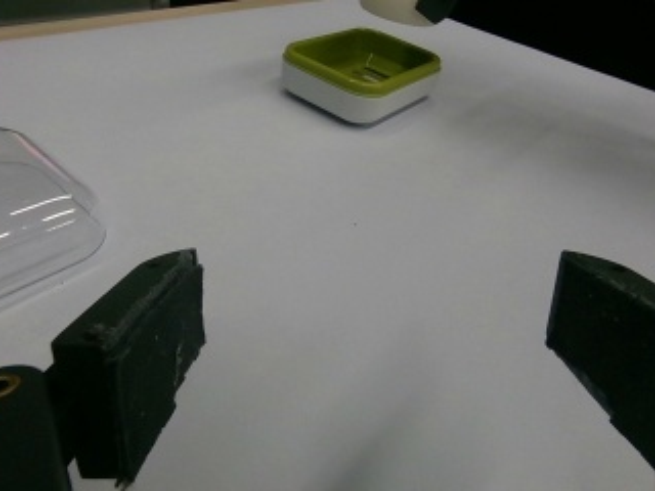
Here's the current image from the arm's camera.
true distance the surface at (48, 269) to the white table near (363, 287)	14.7 cm
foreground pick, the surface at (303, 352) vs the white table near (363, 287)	The surface at (303, 352)
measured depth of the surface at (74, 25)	39.4 cm
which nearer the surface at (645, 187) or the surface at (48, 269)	The surface at (48, 269)
